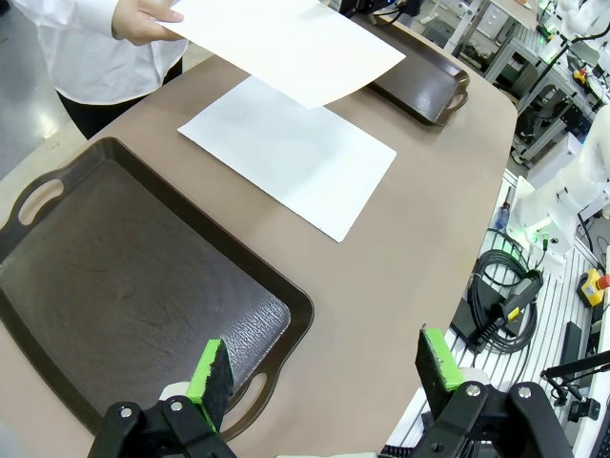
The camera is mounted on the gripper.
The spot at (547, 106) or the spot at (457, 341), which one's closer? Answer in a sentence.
Weighing the spot at (457, 341) against the spot at (547, 106) for camera distance, the nearer is the spot at (457, 341).

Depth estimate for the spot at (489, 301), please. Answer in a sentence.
The camera sees the spot at (489, 301) at a depth of 25.5 in.

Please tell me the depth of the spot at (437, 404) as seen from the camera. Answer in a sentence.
From where the picture was taken, the spot at (437, 404) is about 4.0 in away.

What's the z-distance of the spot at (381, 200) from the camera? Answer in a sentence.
The camera sees the spot at (381, 200) at a depth of 20.5 in.

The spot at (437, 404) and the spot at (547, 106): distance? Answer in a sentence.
The real-world distance between the spot at (437, 404) and the spot at (547, 106) is approximately 100.3 in.

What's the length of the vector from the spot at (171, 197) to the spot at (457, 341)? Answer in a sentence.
The spot at (171, 197) and the spot at (457, 341) are 22.2 in apart.

